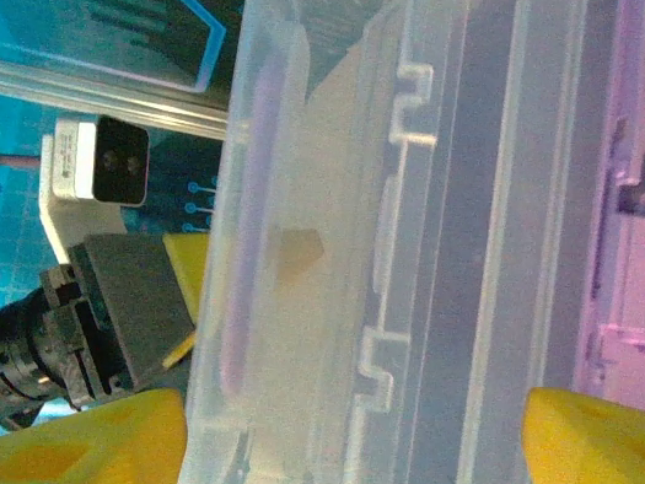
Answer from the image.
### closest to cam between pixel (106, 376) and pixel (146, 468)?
Checking pixel (106, 376) against pixel (146, 468), the one with less depth is pixel (146, 468).

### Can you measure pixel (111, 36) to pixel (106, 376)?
Going straight from pixel (111, 36) to pixel (106, 376) covers 23.2 inches.

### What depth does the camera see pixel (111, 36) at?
Relative to the camera, pixel (111, 36) sits at a depth of 25.4 inches.

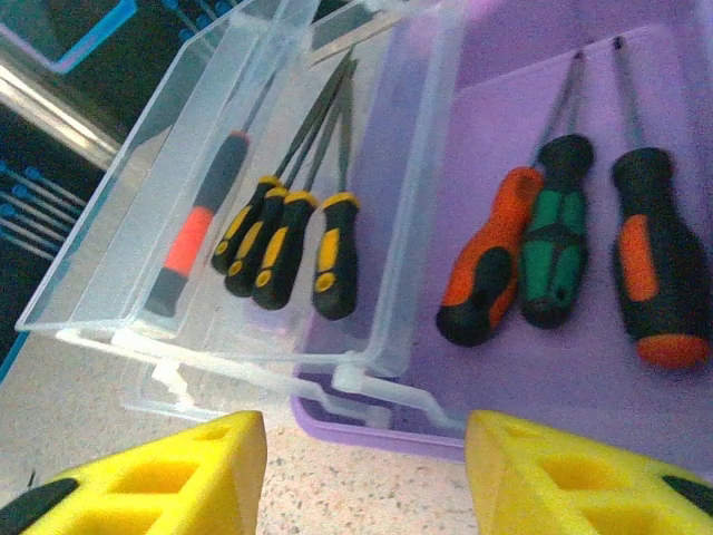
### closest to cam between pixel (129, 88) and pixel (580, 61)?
Checking pixel (129, 88) against pixel (580, 61), the one with less depth is pixel (580, 61).

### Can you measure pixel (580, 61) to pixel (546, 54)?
Going straight from pixel (580, 61) to pixel (546, 54) covers 1.0 inches.

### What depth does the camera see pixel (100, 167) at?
Relative to the camera, pixel (100, 167) sits at a depth of 30.4 inches.

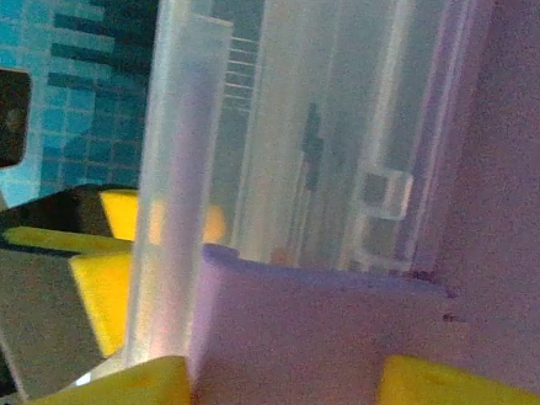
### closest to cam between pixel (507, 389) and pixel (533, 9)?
Checking pixel (507, 389) against pixel (533, 9), the one with less depth is pixel (507, 389).

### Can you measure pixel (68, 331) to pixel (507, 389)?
Going straight from pixel (68, 331) to pixel (507, 389) covers 5.0 inches.

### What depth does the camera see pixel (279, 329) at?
Relative to the camera, pixel (279, 329) sits at a depth of 3.4 inches.

